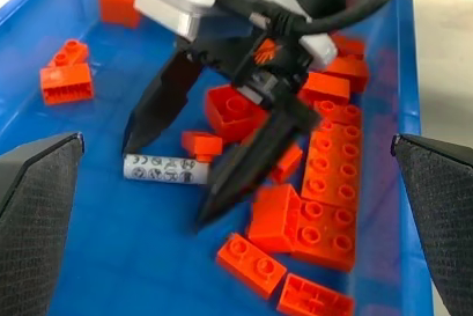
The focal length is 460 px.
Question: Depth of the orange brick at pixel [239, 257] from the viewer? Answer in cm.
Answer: Somewhere near 21 cm.

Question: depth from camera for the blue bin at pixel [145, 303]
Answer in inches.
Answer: Around 8 in.

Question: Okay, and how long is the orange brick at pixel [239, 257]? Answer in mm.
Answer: It comes to about 30 mm.

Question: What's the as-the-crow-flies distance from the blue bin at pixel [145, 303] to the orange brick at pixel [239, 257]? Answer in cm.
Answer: About 5 cm, straight-line.

